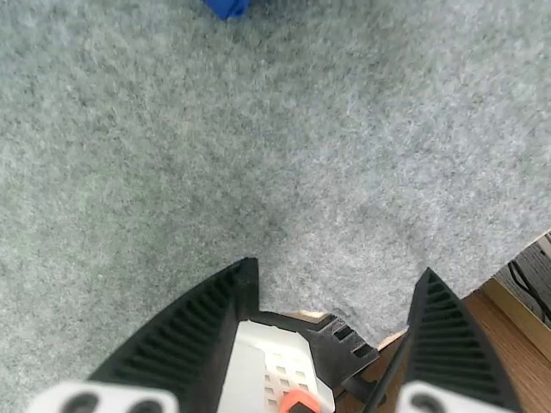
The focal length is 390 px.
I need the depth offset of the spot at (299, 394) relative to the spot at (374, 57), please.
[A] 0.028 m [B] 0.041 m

B

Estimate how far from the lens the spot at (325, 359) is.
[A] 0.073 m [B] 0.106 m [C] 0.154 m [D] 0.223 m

D

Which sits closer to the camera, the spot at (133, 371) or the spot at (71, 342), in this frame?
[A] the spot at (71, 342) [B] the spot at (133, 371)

B

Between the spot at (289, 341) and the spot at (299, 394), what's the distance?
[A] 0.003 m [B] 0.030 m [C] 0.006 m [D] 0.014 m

B

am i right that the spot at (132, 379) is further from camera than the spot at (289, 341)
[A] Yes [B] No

B

